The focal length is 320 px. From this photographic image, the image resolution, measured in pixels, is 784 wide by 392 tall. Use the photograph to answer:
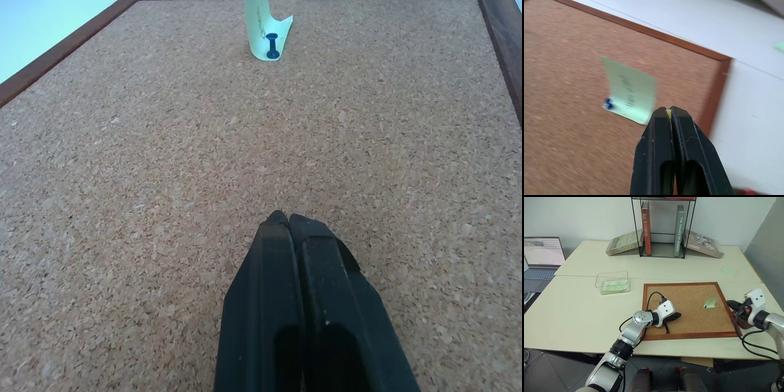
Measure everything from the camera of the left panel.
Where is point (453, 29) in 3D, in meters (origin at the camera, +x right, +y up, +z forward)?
(0.111, 0.098, 0.184)

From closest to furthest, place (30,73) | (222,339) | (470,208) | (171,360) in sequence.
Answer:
(222,339), (171,360), (470,208), (30,73)

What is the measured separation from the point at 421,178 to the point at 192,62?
144 mm

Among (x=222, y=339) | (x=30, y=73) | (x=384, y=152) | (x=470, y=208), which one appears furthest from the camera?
(x=30, y=73)

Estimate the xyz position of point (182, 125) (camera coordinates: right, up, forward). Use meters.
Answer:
(-0.037, 0.034, 0.151)

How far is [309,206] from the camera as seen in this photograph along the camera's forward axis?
0.371 ft

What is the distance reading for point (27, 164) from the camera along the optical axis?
14.5cm

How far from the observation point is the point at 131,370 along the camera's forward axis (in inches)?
3.33

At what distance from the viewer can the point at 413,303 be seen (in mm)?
89

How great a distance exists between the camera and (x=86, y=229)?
116 mm

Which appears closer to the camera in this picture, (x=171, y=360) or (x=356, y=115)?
(x=171, y=360)

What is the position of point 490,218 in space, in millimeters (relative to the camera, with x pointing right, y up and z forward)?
(74, -7, 103)

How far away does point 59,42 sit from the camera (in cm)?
22.9

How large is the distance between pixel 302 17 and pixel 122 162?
0.159 m

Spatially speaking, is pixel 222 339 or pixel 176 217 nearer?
pixel 222 339

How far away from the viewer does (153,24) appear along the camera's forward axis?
23.6 cm

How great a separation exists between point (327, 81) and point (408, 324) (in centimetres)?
12.1

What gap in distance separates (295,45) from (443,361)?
174 millimetres

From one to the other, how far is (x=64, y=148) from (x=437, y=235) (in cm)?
15.9

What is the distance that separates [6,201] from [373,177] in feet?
0.482

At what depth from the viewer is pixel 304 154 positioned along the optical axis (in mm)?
130

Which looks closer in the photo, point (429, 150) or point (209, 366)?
point (209, 366)

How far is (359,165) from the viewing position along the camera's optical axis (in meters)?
0.123
